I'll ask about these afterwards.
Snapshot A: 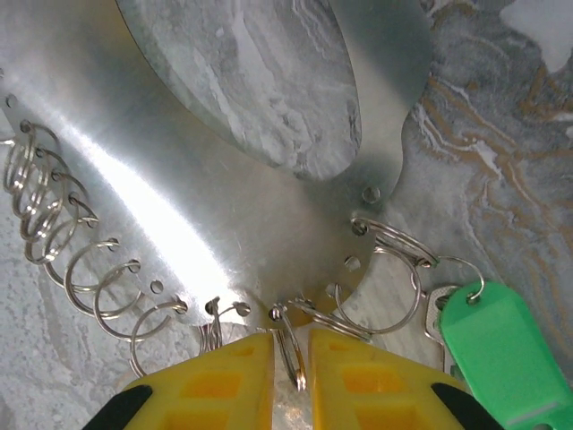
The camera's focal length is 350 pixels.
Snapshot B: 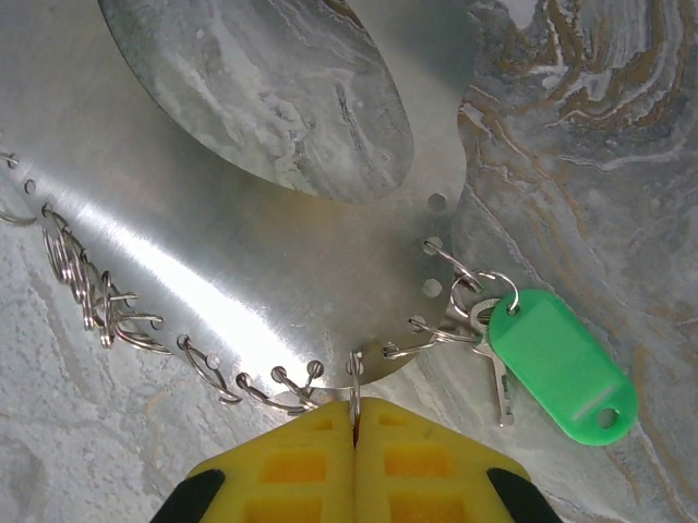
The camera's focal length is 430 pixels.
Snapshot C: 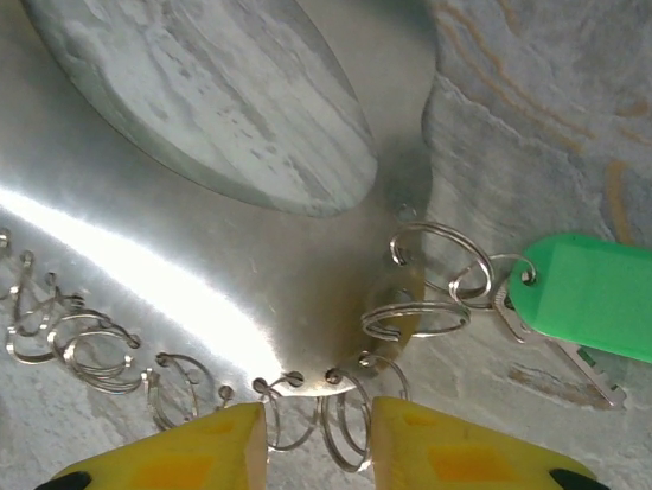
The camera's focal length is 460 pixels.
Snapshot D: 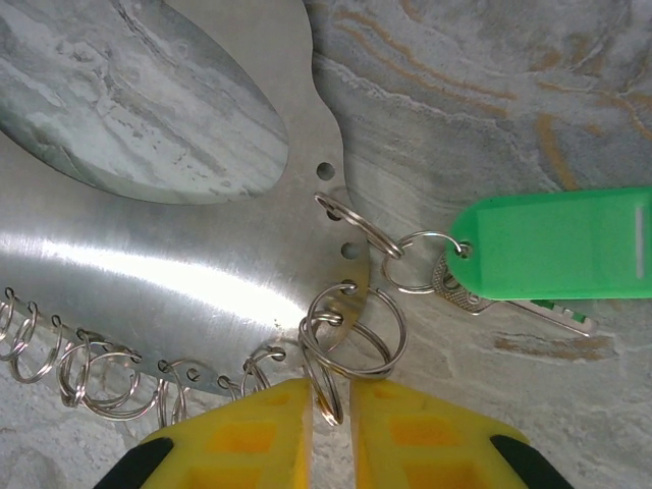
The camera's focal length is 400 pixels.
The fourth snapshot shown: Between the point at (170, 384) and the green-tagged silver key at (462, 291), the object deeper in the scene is the point at (170, 384).
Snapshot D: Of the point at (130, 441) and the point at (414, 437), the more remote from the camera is the point at (130, 441).
